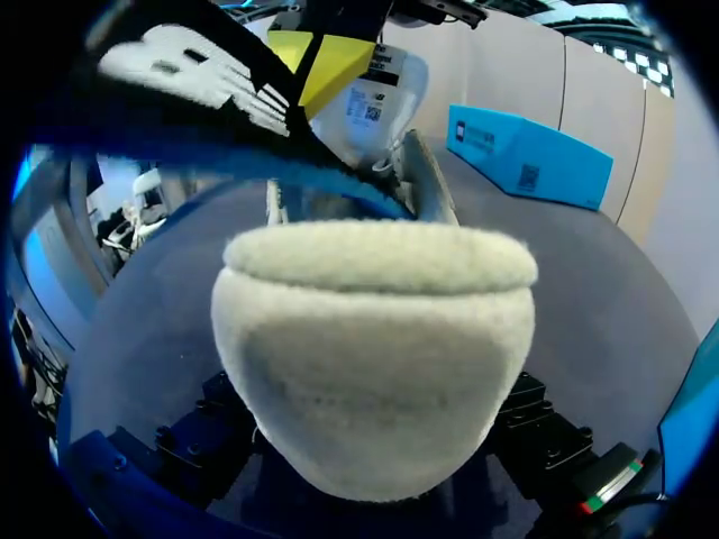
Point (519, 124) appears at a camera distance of 267 mm.
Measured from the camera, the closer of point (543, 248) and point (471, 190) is point (543, 248).
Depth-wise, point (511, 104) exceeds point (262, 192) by 848 mm.
